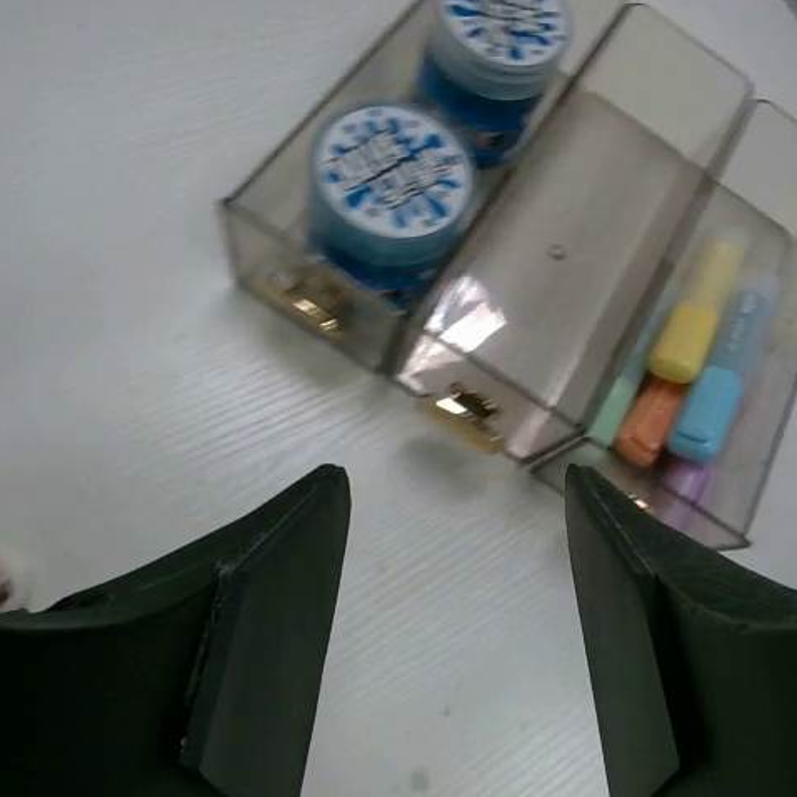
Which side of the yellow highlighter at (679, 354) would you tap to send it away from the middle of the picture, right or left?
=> left
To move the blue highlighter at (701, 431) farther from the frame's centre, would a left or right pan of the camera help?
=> left
